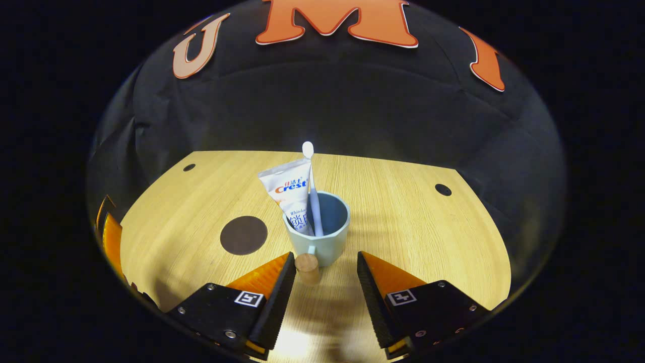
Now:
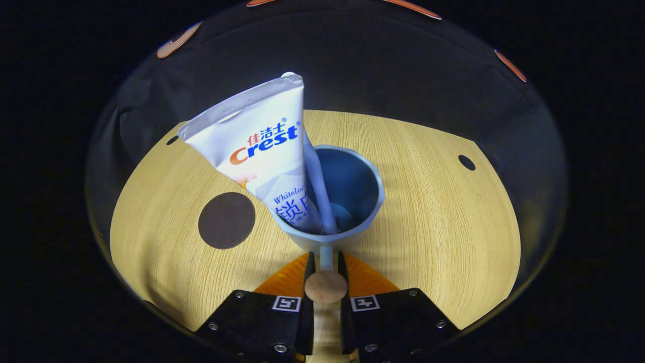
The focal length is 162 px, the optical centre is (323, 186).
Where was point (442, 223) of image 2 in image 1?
[413, 239]
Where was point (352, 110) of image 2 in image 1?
[344, 153]
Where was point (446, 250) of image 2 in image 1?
[418, 259]
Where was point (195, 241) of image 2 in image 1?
[216, 249]
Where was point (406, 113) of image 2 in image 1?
[389, 153]
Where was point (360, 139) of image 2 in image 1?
[349, 178]
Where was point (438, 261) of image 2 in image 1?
[411, 268]
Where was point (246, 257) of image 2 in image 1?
[259, 261]
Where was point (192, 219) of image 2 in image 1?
[214, 233]
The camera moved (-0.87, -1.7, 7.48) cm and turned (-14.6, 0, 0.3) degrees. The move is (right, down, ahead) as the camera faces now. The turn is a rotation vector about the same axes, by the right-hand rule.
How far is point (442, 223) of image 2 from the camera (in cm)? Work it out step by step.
Same point in image 1: (413, 239)
Lens distortion: too large to triangulate
Estimated depth ≈ 16.7 cm
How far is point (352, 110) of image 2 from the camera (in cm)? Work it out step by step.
Same point in image 1: (344, 153)
Lens distortion: too large to triangulate
Estimated depth ≈ 32.4 cm
